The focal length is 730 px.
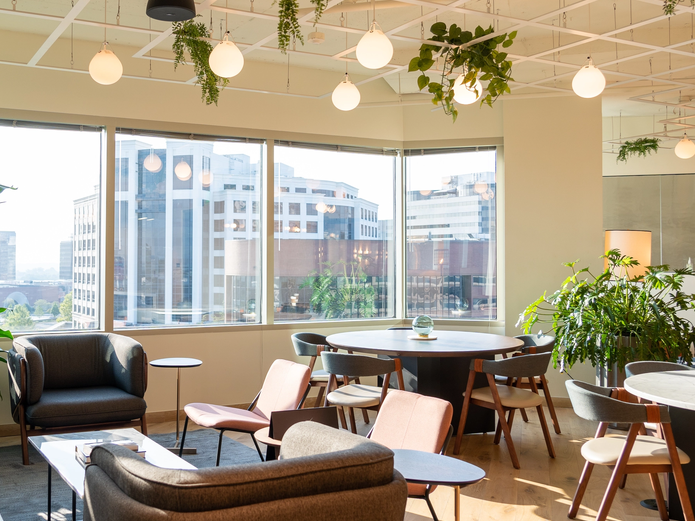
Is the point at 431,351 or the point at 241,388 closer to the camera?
the point at 431,351

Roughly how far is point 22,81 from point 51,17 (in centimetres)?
173

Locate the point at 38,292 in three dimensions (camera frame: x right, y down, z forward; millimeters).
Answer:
(-2840, 299, 6476)

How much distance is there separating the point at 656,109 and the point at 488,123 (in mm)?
3029

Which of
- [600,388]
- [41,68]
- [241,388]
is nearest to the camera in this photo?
[600,388]

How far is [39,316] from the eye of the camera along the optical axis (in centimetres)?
646

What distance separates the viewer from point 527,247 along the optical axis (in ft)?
26.4

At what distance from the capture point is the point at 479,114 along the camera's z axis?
27.1ft

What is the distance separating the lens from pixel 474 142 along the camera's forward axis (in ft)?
27.2

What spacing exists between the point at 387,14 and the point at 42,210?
12.0ft

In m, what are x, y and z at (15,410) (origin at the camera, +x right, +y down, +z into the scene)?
(-2.50, 1.14, 5.31)

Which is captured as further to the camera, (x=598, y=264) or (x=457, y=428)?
(x=598, y=264)

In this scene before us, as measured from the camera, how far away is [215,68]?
4.48m

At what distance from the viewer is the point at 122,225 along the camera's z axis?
6893 mm

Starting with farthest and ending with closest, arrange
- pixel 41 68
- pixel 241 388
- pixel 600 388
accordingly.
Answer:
pixel 241 388 → pixel 41 68 → pixel 600 388

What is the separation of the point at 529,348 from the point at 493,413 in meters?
0.74

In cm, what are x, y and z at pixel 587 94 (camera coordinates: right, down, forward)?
(161, -113, 512)

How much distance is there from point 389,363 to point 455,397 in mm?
1181

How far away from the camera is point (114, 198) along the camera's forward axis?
681cm

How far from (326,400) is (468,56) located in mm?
2712

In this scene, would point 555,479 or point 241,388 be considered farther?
point 241,388

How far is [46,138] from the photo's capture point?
6.50 meters

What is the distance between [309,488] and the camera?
86.5 inches
